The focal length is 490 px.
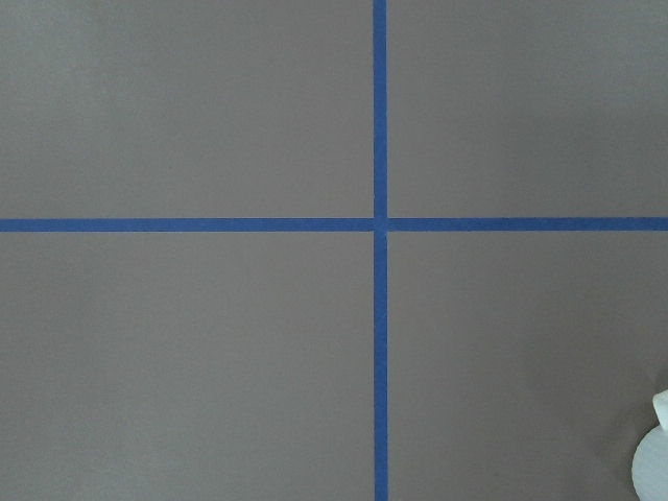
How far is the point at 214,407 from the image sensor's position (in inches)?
14.12

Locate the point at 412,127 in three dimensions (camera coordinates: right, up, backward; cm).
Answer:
(5.8, 9.3, -36.1)

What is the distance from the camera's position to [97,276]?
36.5cm

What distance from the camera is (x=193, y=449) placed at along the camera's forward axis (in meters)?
0.358

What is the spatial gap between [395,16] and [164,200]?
222 millimetres

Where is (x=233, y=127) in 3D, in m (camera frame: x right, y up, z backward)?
(-0.076, 0.094, -0.365)

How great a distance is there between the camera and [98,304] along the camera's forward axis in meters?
0.364

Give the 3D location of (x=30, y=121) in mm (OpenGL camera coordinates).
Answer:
(-232, 101, -370)

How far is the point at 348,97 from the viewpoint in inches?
14.30

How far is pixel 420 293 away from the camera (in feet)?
1.171

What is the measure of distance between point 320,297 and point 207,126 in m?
0.155

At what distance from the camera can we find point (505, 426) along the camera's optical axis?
0.352 metres

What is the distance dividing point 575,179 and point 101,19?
37.7 cm

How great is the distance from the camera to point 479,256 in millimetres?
357

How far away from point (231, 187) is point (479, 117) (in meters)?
0.192

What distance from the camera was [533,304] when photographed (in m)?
0.354

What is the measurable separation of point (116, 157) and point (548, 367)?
0.356 metres

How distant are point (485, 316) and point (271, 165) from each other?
0.635ft
